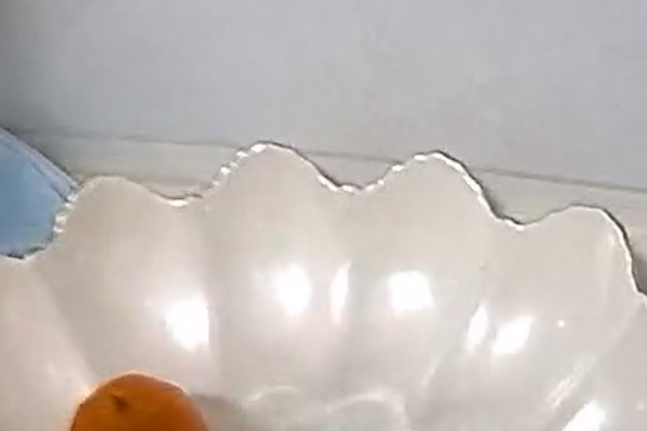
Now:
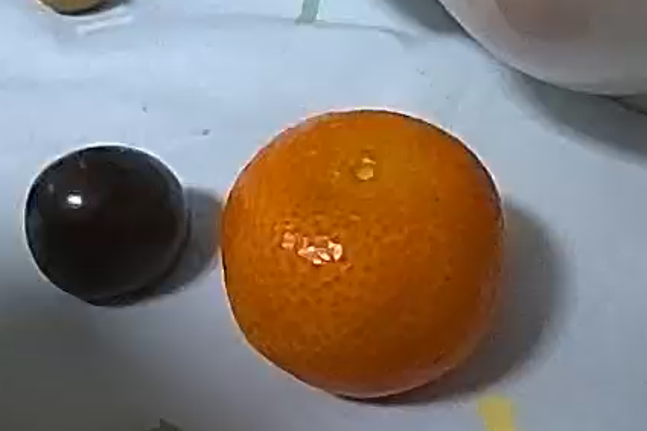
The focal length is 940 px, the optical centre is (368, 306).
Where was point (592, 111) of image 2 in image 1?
out of view
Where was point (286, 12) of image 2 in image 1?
out of view
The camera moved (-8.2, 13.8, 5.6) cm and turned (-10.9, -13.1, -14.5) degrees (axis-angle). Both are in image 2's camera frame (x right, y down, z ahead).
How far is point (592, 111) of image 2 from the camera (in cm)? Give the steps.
In image 1: out of view, so can't triangulate
Estimated depth ≈ 18.9 cm
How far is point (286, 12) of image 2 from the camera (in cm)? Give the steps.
In image 1: out of view, so can't triangulate
Estimated depth ≈ 21.3 cm
